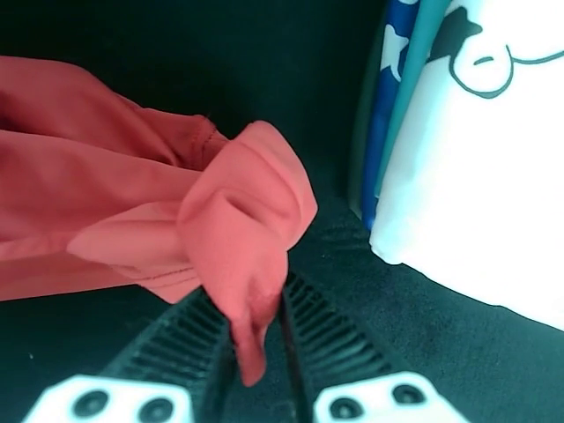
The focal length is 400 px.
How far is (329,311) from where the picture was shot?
106 millimetres

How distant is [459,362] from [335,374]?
0.22 meters

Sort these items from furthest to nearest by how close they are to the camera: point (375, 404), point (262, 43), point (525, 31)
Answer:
point (262, 43) > point (525, 31) > point (375, 404)

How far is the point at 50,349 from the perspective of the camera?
25.9 centimetres

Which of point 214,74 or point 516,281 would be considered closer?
point 516,281

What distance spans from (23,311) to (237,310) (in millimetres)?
213

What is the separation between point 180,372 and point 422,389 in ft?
0.16

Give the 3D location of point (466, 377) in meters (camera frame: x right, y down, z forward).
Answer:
(0.125, 0.113, 0.265)

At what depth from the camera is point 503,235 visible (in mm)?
168

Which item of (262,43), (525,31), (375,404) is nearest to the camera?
(375,404)

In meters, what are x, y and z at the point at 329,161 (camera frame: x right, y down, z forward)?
(0.032, -0.027, 0.244)

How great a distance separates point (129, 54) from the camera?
23.4 cm

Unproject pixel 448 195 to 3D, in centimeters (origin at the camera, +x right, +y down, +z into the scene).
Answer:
(7.0, -0.4, 16.3)

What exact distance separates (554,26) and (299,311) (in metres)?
0.16

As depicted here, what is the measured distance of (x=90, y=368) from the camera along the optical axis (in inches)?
10.24

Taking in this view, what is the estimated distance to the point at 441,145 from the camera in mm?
163

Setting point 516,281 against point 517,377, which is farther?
point 517,377

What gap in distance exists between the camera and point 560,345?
262 mm

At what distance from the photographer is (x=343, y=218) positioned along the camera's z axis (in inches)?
9.84

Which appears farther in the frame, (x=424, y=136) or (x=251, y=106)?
(x=251, y=106)

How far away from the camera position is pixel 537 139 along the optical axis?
0.545 feet

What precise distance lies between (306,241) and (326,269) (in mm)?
22

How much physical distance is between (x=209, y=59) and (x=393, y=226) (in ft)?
0.48
